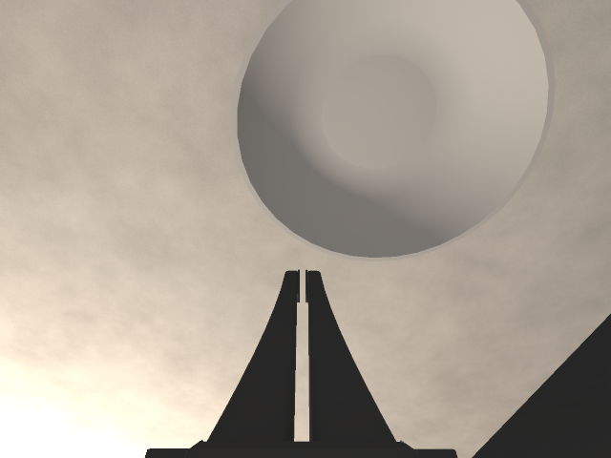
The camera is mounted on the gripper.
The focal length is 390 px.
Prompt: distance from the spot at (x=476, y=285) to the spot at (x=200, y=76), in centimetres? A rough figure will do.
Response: 25

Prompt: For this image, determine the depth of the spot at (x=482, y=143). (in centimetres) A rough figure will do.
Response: 23

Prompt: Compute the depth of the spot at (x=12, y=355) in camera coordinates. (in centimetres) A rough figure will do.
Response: 37

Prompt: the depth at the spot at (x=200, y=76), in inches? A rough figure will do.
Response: 9

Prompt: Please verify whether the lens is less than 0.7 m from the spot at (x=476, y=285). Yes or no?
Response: Yes.

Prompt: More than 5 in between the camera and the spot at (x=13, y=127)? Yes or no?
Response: Yes.

